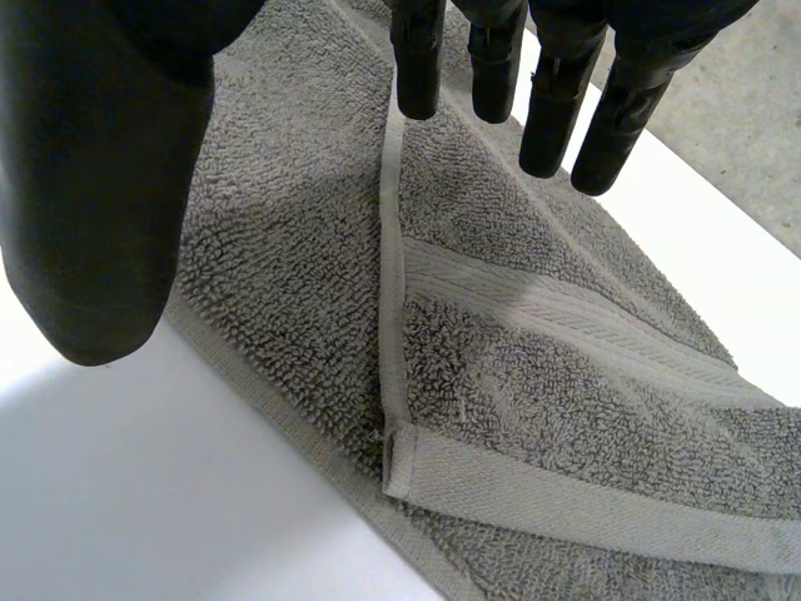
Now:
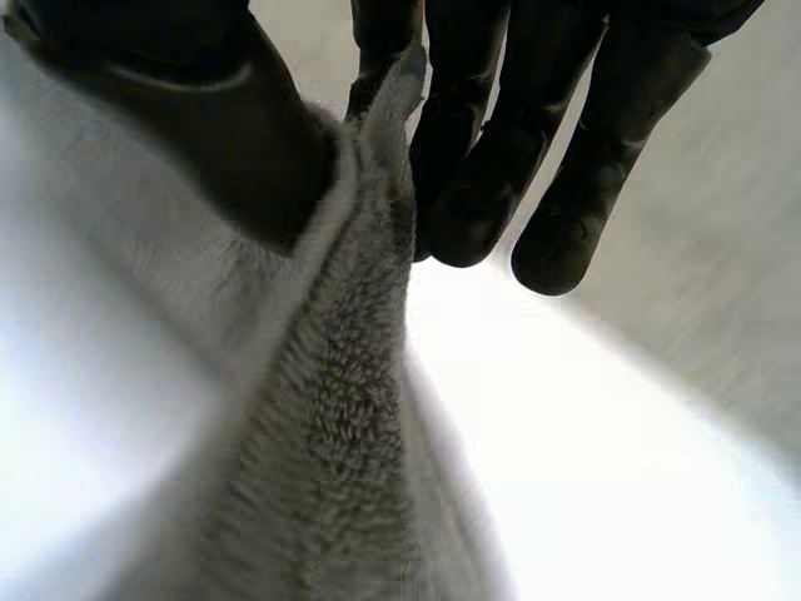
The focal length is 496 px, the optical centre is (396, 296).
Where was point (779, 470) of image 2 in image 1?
out of view
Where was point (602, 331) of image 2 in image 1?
[700, 162]
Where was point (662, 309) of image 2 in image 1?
[778, 137]
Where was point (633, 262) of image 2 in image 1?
[756, 79]
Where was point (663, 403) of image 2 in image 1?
[757, 239]
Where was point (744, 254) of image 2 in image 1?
out of view
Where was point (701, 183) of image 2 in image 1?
out of view
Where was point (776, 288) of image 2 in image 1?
out of view
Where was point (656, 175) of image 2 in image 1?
out of view
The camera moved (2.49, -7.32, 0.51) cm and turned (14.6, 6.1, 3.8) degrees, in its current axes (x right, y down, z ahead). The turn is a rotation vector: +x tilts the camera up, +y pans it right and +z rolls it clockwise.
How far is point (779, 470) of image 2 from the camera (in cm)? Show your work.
Same point in image 1: out of view, so can't triangulate
Depth by eye ≈ 60.9 cm
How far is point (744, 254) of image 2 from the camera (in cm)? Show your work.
Same point in image 1: out of view, so can't triangulate
Depth by eye ≈ 57.5 cm
